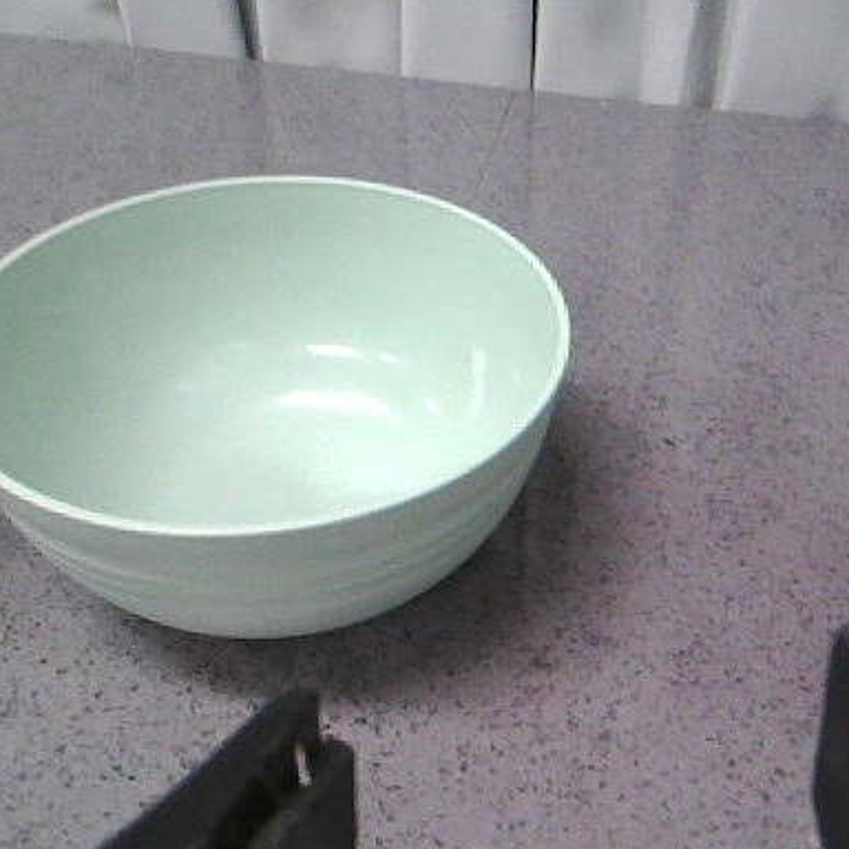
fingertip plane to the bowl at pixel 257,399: 13.0 in
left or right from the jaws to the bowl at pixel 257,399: left
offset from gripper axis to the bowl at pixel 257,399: left 5.1 in / down 2.5 in
